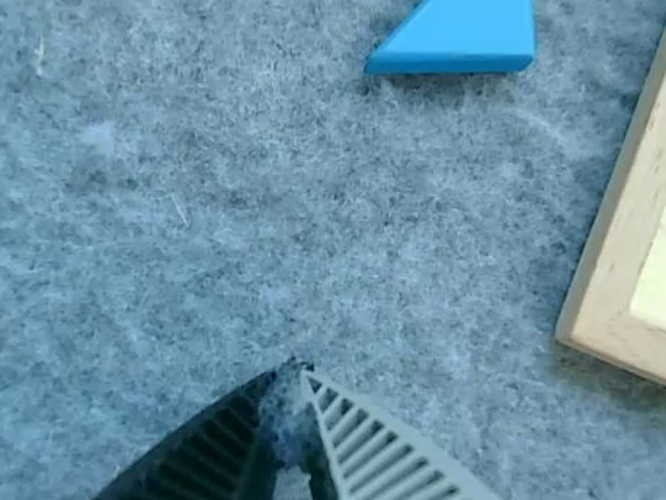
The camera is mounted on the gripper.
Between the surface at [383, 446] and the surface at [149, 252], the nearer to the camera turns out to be the surface at [383, 446].
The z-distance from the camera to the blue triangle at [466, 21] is 0.133m.
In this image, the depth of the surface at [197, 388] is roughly 0.128m.
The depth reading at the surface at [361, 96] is 0.138m.
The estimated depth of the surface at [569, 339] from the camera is 0.128m.
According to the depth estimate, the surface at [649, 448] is 0.132m from the camera.
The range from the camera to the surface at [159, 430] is 0.127m.
